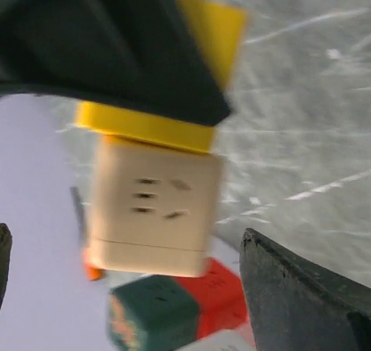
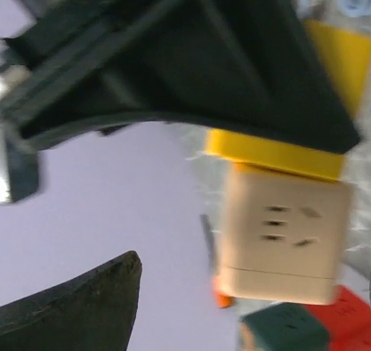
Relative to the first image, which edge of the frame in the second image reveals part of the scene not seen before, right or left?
Left
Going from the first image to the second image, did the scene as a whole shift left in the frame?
No
